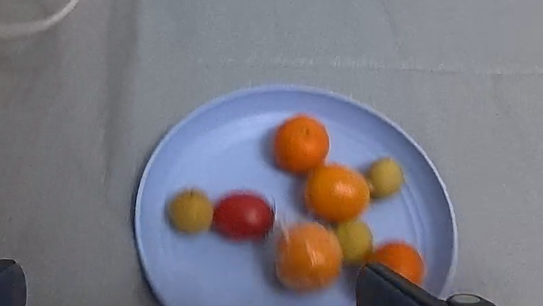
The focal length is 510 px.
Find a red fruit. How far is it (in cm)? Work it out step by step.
Pixel: (244, 215)
Endpoints: (213, 215), (273, 215)
Apparent span = 273 - 213 = 60 px
Physical span ≈ 3.6 cm
Distance = focal length * physical span / apparent span = 510 * 3.6 / 60 = 30.6 cm
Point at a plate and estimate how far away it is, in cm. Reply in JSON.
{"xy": [217, 285], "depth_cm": 28.5}
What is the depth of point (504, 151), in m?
0.35
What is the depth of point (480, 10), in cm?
45.6
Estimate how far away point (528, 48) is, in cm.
42.5
